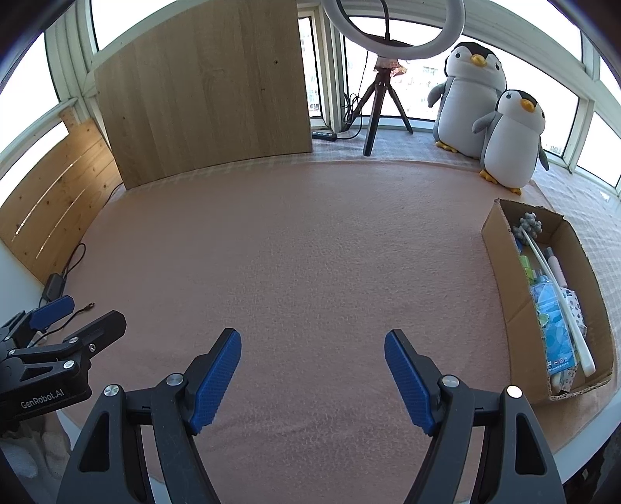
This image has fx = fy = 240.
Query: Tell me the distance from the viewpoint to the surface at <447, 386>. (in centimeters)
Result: 6.7 centimeters
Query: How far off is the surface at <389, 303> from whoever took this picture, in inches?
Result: 9.7 inches
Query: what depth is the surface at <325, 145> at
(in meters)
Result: 0.475 meters
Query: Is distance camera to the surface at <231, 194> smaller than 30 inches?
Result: yes
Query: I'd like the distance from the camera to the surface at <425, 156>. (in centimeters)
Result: 42.7 centimeters
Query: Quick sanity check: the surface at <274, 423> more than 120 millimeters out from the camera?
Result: yes
